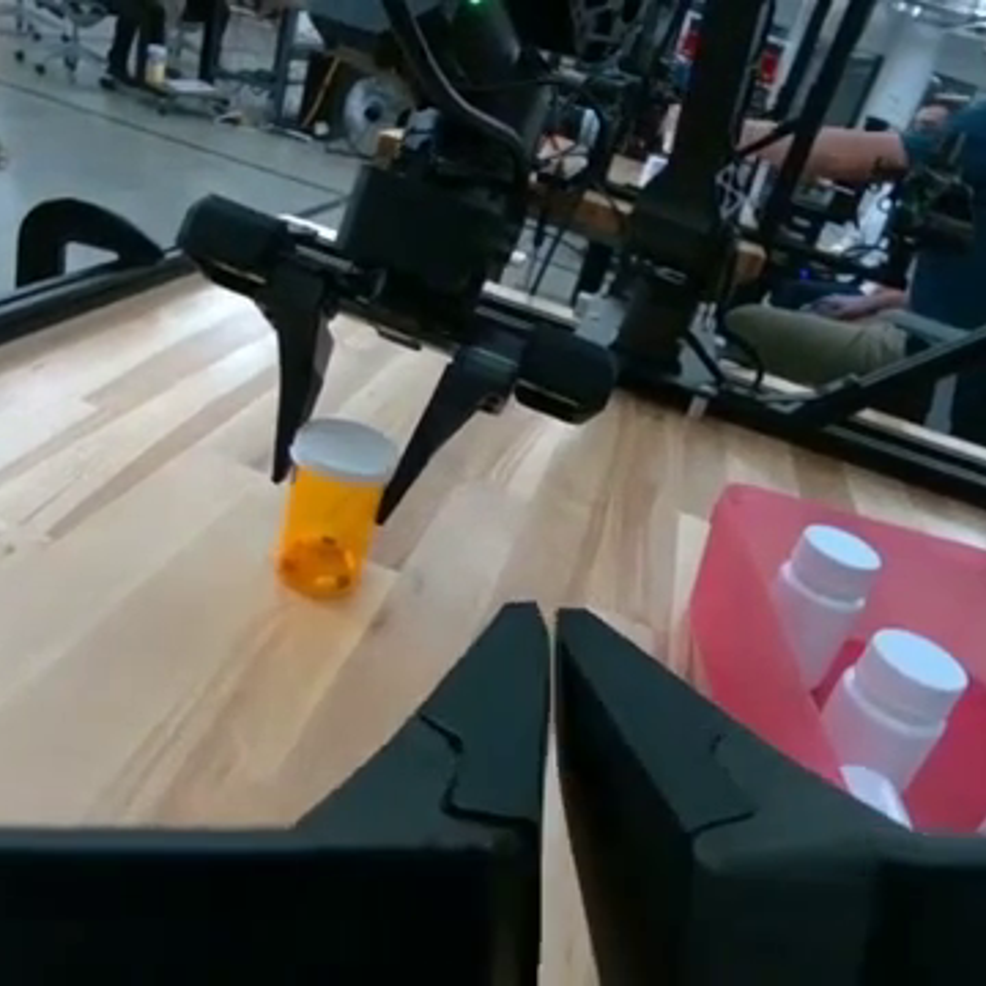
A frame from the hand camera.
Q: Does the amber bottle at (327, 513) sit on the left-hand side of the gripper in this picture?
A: Yes
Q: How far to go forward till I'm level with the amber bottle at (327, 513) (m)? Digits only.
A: 0.252
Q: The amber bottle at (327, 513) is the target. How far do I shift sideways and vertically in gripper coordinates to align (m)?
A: left: 0.074, down: 0.077
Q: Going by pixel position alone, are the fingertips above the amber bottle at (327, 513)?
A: No
